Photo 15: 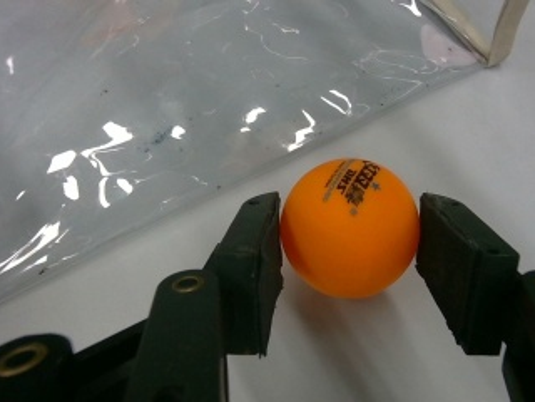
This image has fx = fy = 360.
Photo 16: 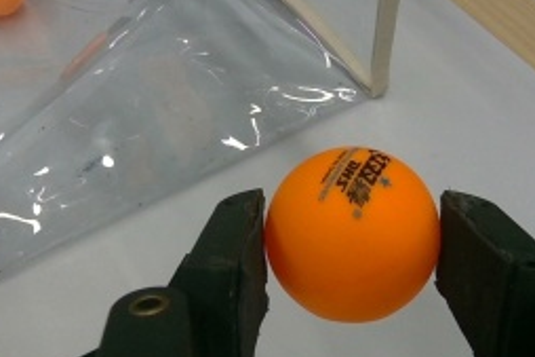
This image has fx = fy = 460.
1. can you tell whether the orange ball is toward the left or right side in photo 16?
right
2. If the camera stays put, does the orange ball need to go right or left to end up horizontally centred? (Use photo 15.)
left
